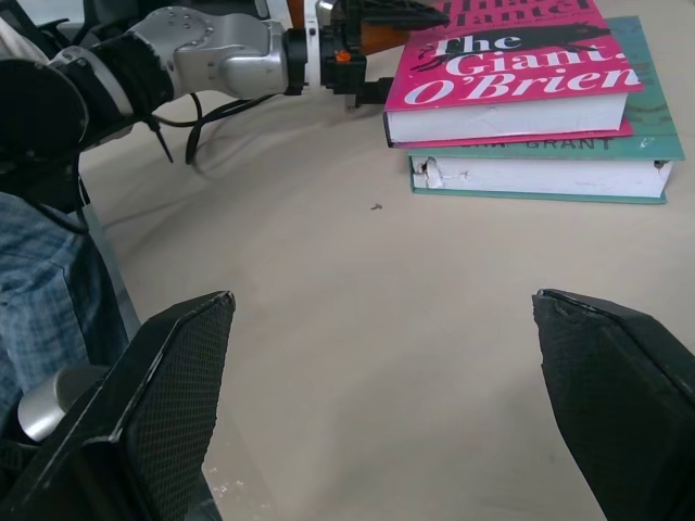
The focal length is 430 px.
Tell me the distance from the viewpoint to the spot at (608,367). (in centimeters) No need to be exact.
Around 7 cm

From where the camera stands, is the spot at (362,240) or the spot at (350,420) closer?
The spot at (350,420)

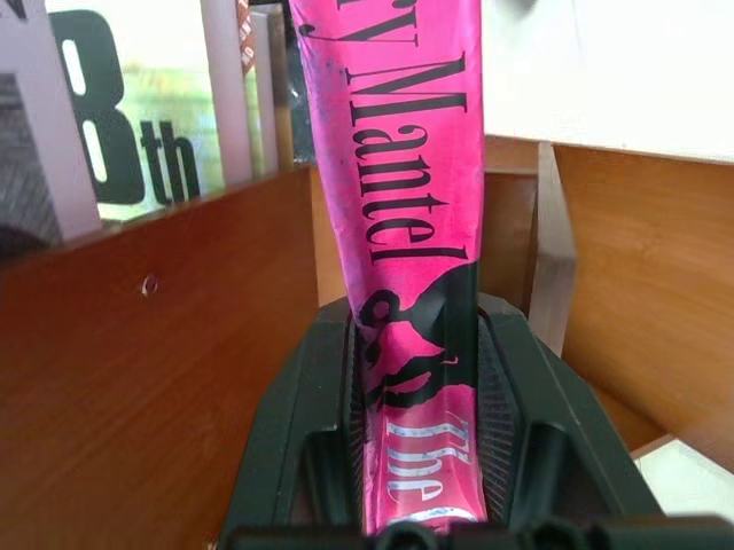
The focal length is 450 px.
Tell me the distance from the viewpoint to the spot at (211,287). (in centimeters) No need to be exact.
Around 18 cm

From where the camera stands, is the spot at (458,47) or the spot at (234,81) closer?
The spot at (458,47)

